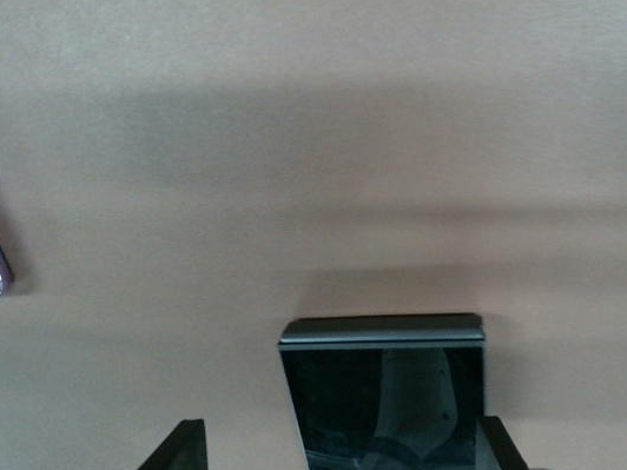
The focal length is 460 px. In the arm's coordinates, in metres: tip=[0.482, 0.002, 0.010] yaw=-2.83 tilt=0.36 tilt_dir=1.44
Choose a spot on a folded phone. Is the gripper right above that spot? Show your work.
Folded phone: pixel (387, 419)
Spot straight below the gripper: (346, 415)
Error right in the image ≈ 0.015 m
Error up in the image ≈ 0.000 m
Image right, in the arm's axes = (cos(yaw), sin(yaw)) = (cos(-2.83), sin(-2.83)) = (-0.952, -0.307)
Image up, in the arm's axes = (-sin(yaw), cos(yaw)) = (0.307, -0.952)
Move = error right * image right + error up * image up = 0.015 * (-0.952, -0.307) + 0.000 * (0.307, -0.952) = (-0.014, -0.005) m
Goal = tip + move = (0.482, 0.002) + (-0.014, -0.005) = (0.468, -0.003) m
Length of the move = sqrt((-0.014)^2 + (-0.005)^2) = 0.015 m
Lined up (within 0.02 m)? 0.015 < 0.02, so yes
